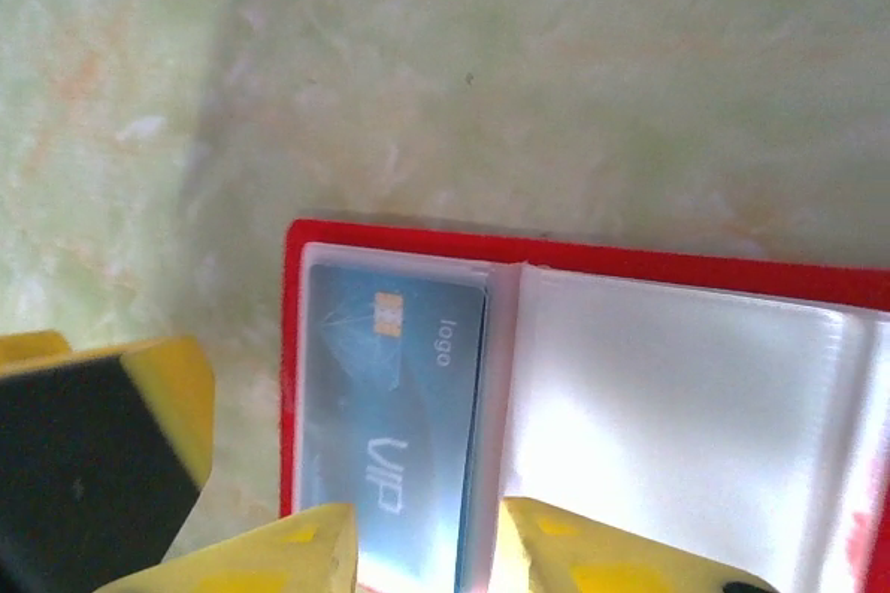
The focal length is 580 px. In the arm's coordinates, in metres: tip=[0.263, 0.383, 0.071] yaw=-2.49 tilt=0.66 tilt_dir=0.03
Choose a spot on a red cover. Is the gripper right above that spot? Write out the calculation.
Red cover: pixel (848, 286)
Where the gripper would land: (542, 441)
Error right in the picture ≈ 0.058 m
Error up in the picture ≈ 0.036 m
Picture right, in the arm's axes = (cos(yaw), sin(yaw)) = (cos(-2.49), sin(-2.49)) = (-0.795, -0.606)
Picture up, in the arm's axes = (-sin(yaw), cos(yaw)) = (0.606, -0.795)
Move = error right × picture right + error up × picture up = 0.058 × (-0.795, -0.606) + 0.036 × (0.606, -0.795) = (-0.024, -0.064) m
Target = tip + move = (0.263, 0.383) + (-0.024, -0.064) = (0.239, 0.319) m
Distance to move = √((-0.024)² + (-0.064)²) = 0.068 m
Lined up (within 0.02 m)? 0.068 ≥ 0.02, so no
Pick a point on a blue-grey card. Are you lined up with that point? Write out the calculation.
Blue-grey card: pixel (393, 341)
Where the gripper would land: (542, 441)
Error right in the picture ≈ -0.039 m
Error up in the picture ≈ 0.022 m
Picture right, in the arm's axes = (cos(yaw), sin(yaw)) = (cos(-2.49), sin(-2.49)) = (-0.795, -0.606)
Picture up, in the arm's axes = (-sin(yaw), cos(yaw)) = (0.606, -0.795)
Move = error right × picture right + error up × picture up = -0.039 × (-0.795, -0.606) + 0.022 × (0.606, -0.795) = (0.044, 0.006) m
Target = tip + move = (0.263, 0.383) + (0.044, 0.006) = (0.307, 0.389) m
Distance to move = √(0.044² + 0.006²) = 0.044 m
Lined up (within 0.02 m)? 0.044 ≥ 0.02, so no
